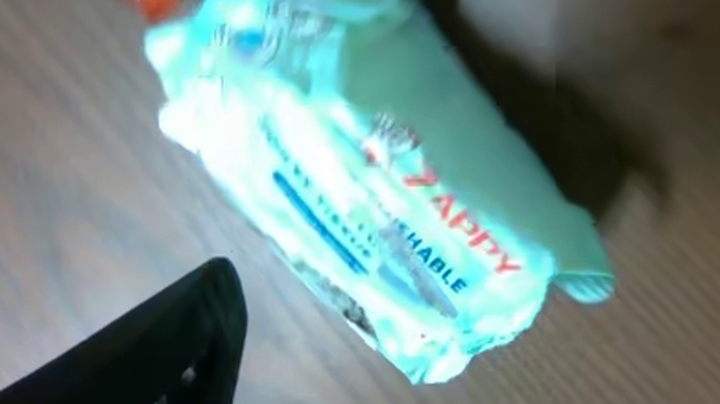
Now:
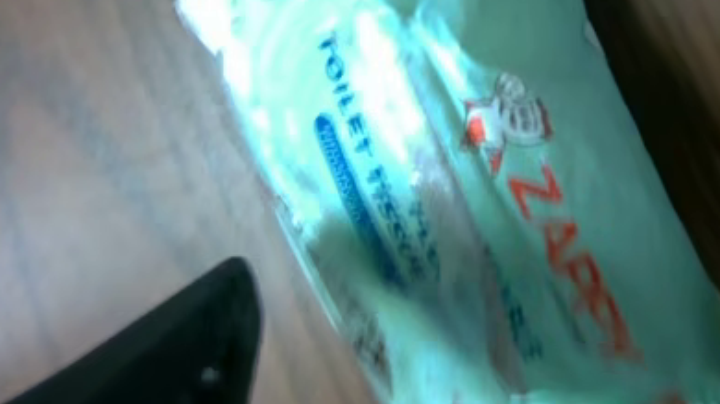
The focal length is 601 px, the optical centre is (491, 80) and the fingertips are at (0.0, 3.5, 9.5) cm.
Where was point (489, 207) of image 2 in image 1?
[395, 199]
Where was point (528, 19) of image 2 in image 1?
[394, 64]
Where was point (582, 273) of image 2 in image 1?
[465, 224]
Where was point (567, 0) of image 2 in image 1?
[423, 40]
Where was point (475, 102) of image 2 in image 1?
[363, 137]
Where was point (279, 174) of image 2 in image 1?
[262, 217]
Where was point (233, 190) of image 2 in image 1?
[244, 241]
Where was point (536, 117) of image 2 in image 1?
[404, 135]
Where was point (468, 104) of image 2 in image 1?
[359, 139]
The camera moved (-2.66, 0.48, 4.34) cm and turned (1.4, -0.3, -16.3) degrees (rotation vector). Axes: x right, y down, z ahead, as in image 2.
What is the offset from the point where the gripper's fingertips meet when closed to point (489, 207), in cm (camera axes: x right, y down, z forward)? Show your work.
Same point in image 1: (395, 199)
Lens distortion: small
Without the rotation = (395, 199) rotated by (-1.4, 0.3, 16.3) degrees = (366, 183)
Shift in x = 366 − 489 = -123 px
Pixels from centre = 366 − 491 = -125 px
Depth = (focal length × move right − pixels from centre × move ahead) ÷ shift = (601 × (-2.66) − (-125) × 4.34) ÷ (-123) = (-1598.66 − (-542.5)) ÷ (-123) = -1056.16 ÷ (-123) = 8.6 cm
Right of the camera = (x − centre x) × depth ÷ focal length = (489 − 491) × 8.6 ÷ 601 = 0.0 cm
Down from the camera = (y − centre y) × depth ÷ focal length = (207 − 80) × 8.6 ÷ 601 = 1.8 cm
From the fingertips = (right, down, depth) − fingertips = (0.0, 1.8, 8.6) − (0.0, 3.5, 9.5) = (0.0, -1.7, -0.9) cm
Between the fingers? no
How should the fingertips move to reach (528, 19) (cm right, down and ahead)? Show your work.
Same point in image 1: (394, 64)
Lens distortion: small
Without the rotation = (394, 64) rotated by (-1.4, 0.3, 16.3) degrees = (404, 52)
Shift in x = 404 − 528 = -124 px
Pixels from centre = 404 − 491 = -87 px
Depth = (focal length × move right − pixels from centre × move ahead) ÷ shift = (601 × (-2.66) − (-87) × 4.34) ÷ (-124) = (-1598.66 − (-377.58)) ÷ (-124) = -1221.08 ÷ (-124) = 9.8 cm
Right of the camera = (x − centre x) × depth ÷ focal length = (528 − 491) × 9.8 ÷ 601 = 0.6 cm
Down from the camera = (y − centre y) × depth ÷ focal length = (19 − 80) × 9.8 ÷ 601 = -1.0 cm
From the fingertips = (right, down, depth) − fingertips = (0.6, -1.0, 9.8) − (0.0, 3.5, 9.5) = (0.6, -4.5, 0.3) cm
Between the fingers? no
